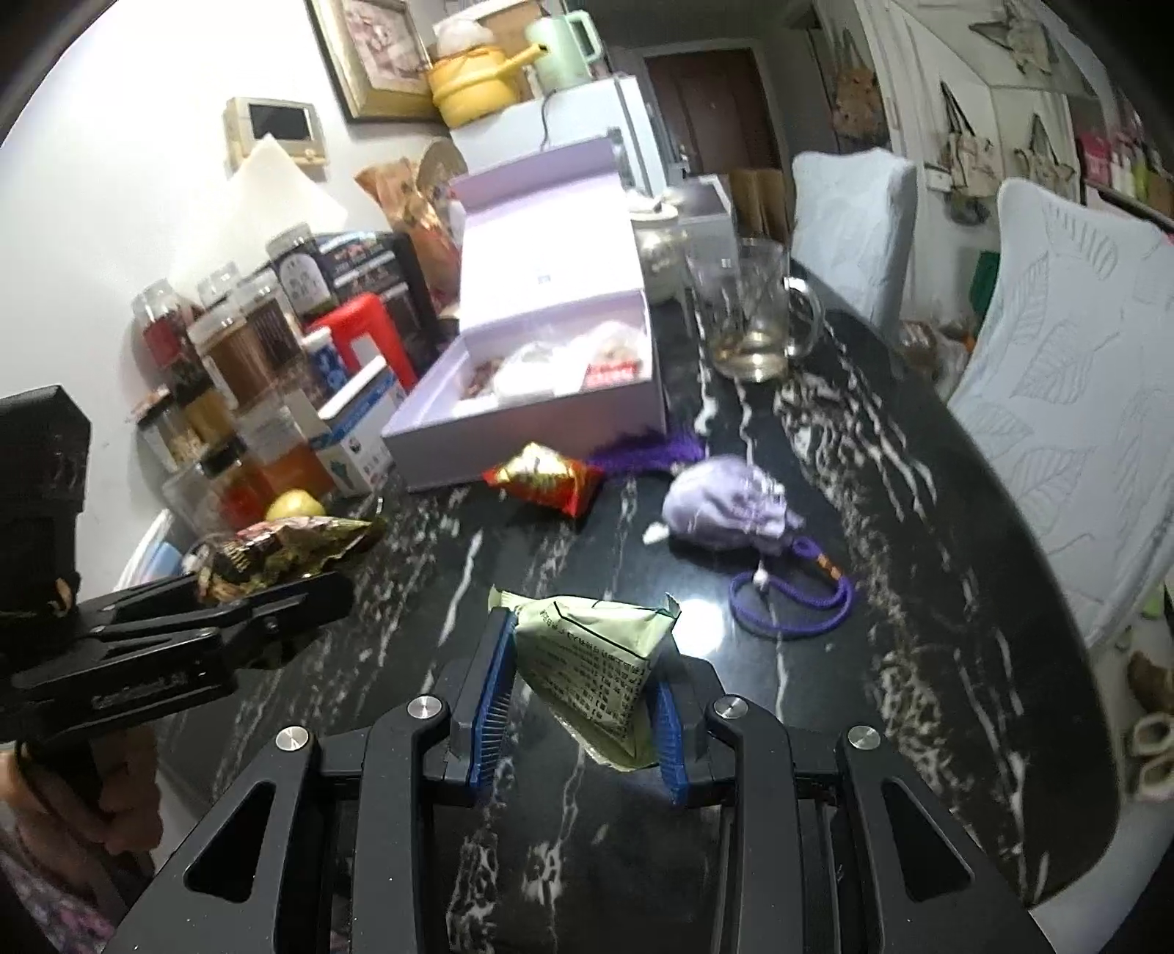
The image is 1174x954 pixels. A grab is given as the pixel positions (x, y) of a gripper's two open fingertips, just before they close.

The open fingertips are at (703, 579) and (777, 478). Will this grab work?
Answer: Yes

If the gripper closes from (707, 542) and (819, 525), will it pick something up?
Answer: No

